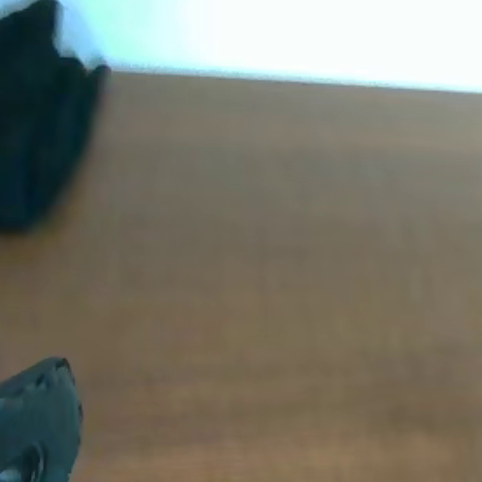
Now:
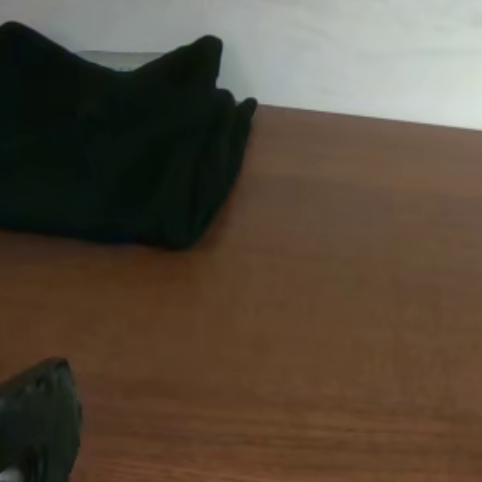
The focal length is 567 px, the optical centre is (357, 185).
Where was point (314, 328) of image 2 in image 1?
[172, 299]
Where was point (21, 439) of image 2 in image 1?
on the gripper
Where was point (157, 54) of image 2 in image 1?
out of view
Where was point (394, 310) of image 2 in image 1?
[257, 272]
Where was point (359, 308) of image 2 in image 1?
[221, 274]
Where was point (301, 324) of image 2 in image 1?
[159, 297]
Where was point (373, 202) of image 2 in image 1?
[236, 164]
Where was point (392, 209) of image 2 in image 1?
[256, 170]
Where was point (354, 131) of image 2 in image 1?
[216, 91]
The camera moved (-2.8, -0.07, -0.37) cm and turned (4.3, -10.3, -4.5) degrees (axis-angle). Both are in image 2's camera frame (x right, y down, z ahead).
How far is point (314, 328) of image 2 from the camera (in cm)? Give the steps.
Match in image 1: (172, 299)
Lens distortion: small
Without the rotation = (172, 299) rotated by (-4.3, 10.3, 4.5) degrees = (268, 328)
Parallax in x = 268 - 314 = -46 px
Pixels from centre = 268 - 357 = -89 px
Depth = (focal length * move right - pixels from centre * move ahead) / parallax = (567 * (-2.8) - (-89) * (-0.37)) / (-46) = (-1587.6 - 32.93) / (-46) = -1620.53 / (-46) = 35.2 cm
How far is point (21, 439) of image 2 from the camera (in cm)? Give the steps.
Match in image 1: it moves with the camera, so can't triangulate
Estimated depth ≈ 7.9 cm
